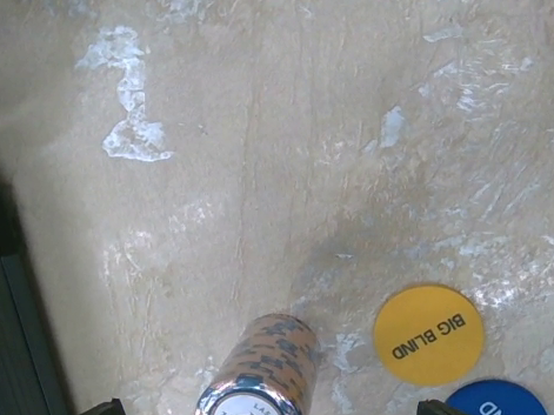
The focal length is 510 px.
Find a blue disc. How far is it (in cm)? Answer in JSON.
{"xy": [492, 401], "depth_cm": 22.8}
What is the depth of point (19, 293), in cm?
24.6
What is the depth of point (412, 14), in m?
0.20
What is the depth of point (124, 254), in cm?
24.9
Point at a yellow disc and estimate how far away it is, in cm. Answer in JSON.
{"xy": [429, 327], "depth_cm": 22.5}
